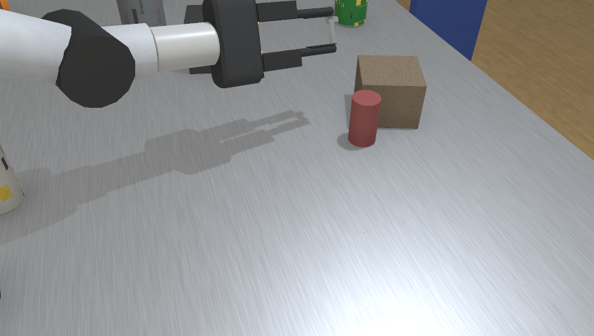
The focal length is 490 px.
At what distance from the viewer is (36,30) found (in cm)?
43.3

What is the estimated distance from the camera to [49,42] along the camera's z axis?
17.38 inches

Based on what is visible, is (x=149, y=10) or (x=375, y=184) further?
(x=149, y=10)

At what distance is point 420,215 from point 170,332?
314mm

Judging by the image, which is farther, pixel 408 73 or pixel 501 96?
pixel 501 96

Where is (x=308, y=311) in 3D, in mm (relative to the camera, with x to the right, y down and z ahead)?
(12, 144, 486)

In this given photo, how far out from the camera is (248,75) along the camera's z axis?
1.906 feet

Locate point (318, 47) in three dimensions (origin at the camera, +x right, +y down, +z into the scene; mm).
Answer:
(28, -159, 643)

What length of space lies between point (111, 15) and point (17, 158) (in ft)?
1.532

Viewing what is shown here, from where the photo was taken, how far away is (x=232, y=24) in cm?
55.8

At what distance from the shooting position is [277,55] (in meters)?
0.608

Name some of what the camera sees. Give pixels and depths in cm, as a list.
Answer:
- hex key (330, 27): 64.8 cm
- cylinder (364, 117): 65.5 cm
- box (394, 87): 67.9 cm

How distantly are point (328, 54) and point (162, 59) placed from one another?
0.430 m

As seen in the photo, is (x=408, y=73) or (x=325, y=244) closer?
(x=325, y=244)

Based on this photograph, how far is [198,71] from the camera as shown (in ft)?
2.736

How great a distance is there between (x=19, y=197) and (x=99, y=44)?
9.53 inches

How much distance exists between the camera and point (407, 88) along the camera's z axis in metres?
0.679

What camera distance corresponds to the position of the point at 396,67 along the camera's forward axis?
0.714 m
